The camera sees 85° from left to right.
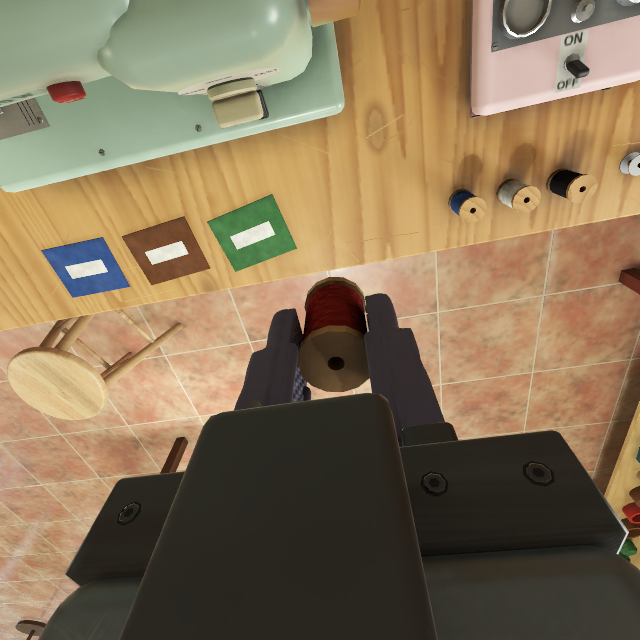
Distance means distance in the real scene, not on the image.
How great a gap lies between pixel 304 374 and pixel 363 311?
4.1cm

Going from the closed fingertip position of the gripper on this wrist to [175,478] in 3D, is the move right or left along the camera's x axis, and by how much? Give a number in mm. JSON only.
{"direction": "left", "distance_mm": 39}

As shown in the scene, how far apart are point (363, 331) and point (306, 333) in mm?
23

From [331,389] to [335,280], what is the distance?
0.053m

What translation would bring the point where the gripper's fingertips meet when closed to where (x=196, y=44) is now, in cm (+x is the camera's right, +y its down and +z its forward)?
(-6.5, -13.3, 0.4)

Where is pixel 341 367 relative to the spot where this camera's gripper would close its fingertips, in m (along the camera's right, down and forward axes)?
(0.002, 0.016, -0.020)

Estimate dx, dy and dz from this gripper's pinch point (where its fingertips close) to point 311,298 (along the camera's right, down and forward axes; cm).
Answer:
(-1.1, -1.4, 0.8)

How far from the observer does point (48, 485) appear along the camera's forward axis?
214.8cm

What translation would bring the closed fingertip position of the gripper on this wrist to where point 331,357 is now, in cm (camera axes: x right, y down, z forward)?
(-0.3, 1.1, -2.4)

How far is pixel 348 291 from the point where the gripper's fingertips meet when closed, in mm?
18

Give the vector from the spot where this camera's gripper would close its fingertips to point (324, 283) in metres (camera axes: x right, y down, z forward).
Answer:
(-0.005, -0.021, 0.008)

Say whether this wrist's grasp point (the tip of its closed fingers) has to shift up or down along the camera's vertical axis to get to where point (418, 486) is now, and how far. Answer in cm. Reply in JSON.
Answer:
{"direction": "down", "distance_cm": 2.7}

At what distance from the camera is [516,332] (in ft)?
4.762

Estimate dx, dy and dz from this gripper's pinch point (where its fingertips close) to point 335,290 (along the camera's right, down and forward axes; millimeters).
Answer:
(0, -17, 1)

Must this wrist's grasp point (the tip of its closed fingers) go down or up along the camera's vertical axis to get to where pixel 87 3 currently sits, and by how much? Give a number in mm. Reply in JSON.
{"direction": "up", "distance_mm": 137}

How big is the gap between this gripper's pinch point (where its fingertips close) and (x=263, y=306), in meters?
1.287

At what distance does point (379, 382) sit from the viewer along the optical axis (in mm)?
102

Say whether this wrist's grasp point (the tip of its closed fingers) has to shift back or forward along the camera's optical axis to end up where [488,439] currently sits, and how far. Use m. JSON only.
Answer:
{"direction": "back", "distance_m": 0.090}

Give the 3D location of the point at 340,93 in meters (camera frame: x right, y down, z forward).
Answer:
(0.020, -0.220, 0.336)

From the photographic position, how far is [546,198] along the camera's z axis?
0.445m
